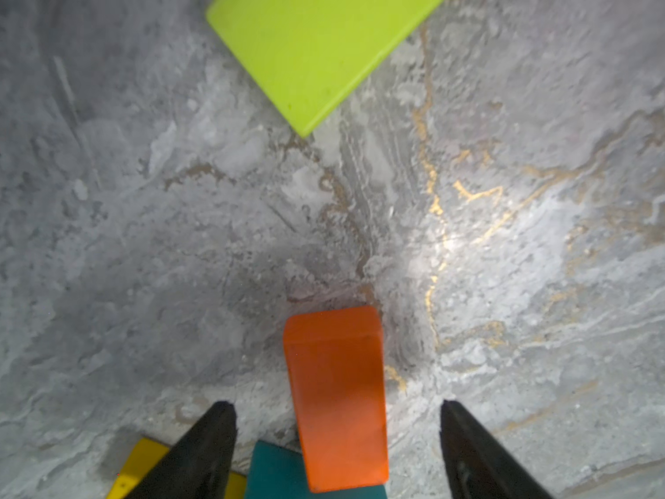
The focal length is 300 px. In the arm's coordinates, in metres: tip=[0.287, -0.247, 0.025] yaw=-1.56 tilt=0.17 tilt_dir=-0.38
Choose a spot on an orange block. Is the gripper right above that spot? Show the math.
Orange block: at (335, 367)
Spot straight below the gripper: (339, 419)
Error right in the image ~ -0.002 m
Error up in the image ~ 0.022 m
Image right, in the arm's axes = (cos(yaw), sin(yaw)) = (cos(-1.56), sin(-1.56)) = (0.011, -1.000)
Image up, in the arm's axes = (-sin(yaw), cos(yaw)) = (1.000, 0.011)
Move = error right * image right + error up * image up = -0.002 * (0.011, -1.000) + 0.022 * (1.000, 0.011) = (0.022, 0.002) m
New position = tip + move = (0.287, -0.247) + (0.022, 0.002) = (0.309, -0.245) m
Length of the move = sqrt(0.022**2 + 0.002**2) = 0.022 m
Lined up (within 0.02 m)? 0.022 >= 0.02, so no
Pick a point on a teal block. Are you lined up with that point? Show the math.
Teal block: at (279, 497)
Spot straight below the gripper: (339, 419)
Error right in the image ~ -0.021 m
Error up in the image ~ -0.029 m
Image right, in the arm's axes = (cos(yaw), sin(yaw)) = (cos(-1.56), sin(-1.56)) = (0.011, -1.000)
Image up, in the arm's axes = (-sin(yaw), cos(yaw)) = (1.000, 0.011)
Move = error right * image right + error up * image up = -0.021 * (0.011, -1.000) + (-0.029) * (1.000, 0.011) = (-0.029, 0.021) m
New position = tip + move = (0.287, -0.247) + (-0.029, 0.021) = (0.258, -0.226) m
Length of the move = sqrt((-0.029)**2 + 0.021**2) = 0.036 m
Lined up (within 0.02 m)? 0.036 >= 0.02, so no
